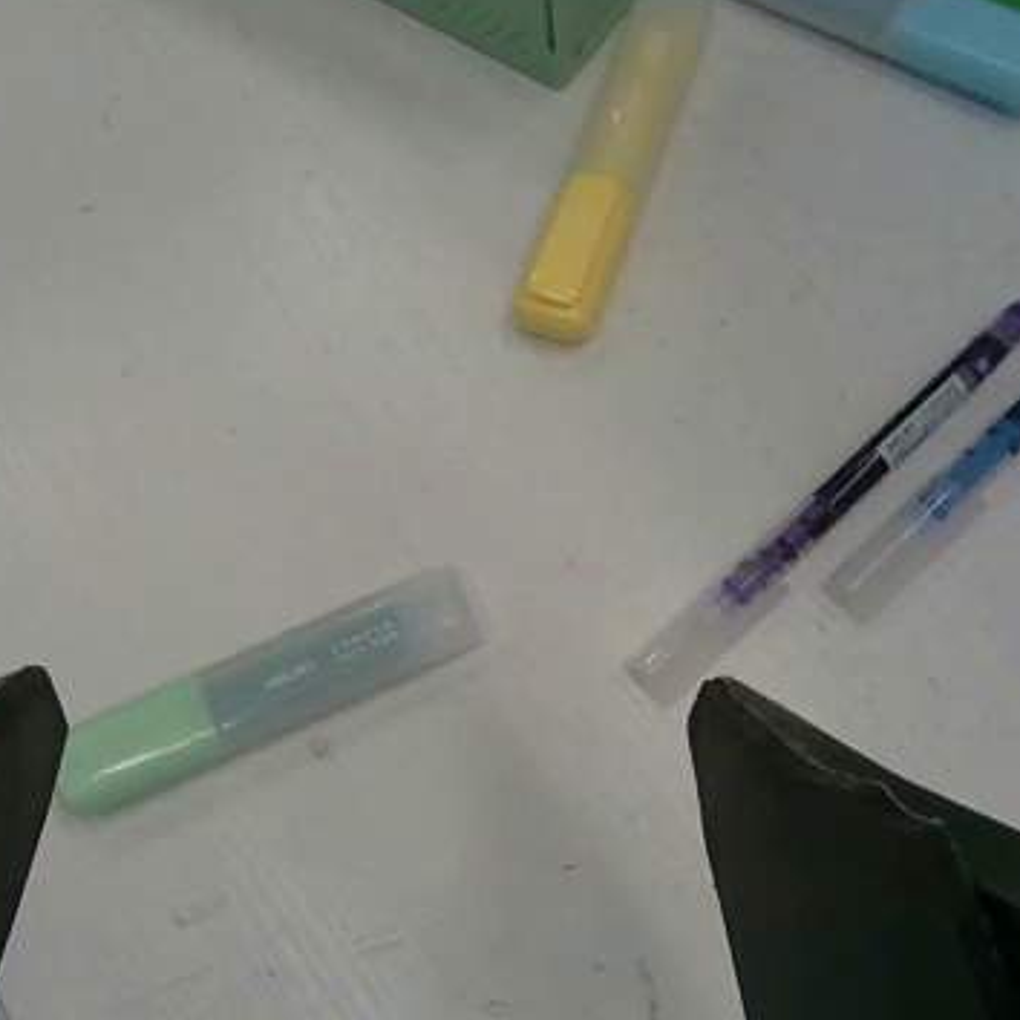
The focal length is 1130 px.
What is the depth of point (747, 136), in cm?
32.8
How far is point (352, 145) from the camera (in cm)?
35.0
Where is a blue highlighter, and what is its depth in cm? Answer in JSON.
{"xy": [949, 36], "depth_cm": 30.8}
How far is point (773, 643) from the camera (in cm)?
28.7
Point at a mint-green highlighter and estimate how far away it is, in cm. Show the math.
Location: (283, 684)
Edges: (245, 651), (281, 732)
Span in pixels = sqrt((281 - 245)^2 + (732 - 651)^2) = 89 px
Physical span: about 2.4 cm
Depth = focal length * physical span / span in pixels = 1130 * 2.4 / 89 = 30.5 cm
